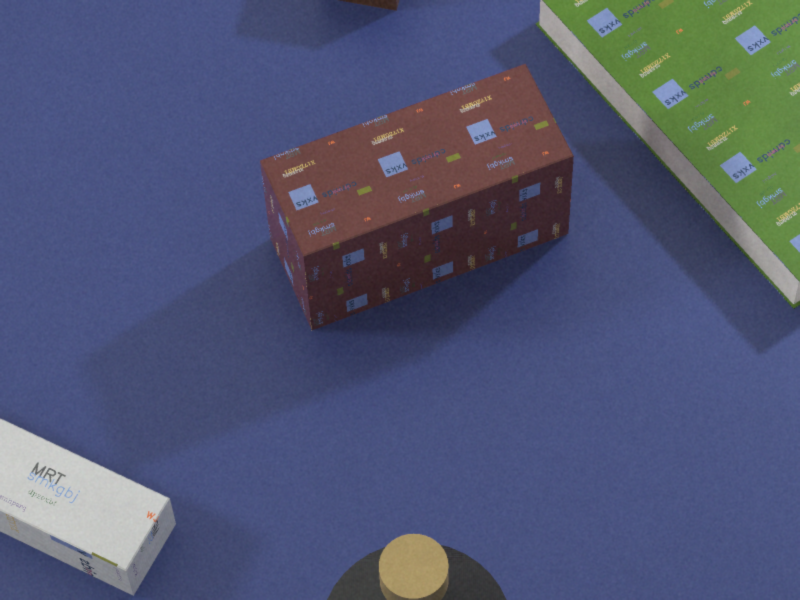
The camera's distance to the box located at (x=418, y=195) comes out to 1.49 m.
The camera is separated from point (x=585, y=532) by 1.49 m.
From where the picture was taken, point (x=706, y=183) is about 1.57 m away.
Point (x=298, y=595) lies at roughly 1.48 m from the camera.
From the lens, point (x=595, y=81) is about 1.62 m away.
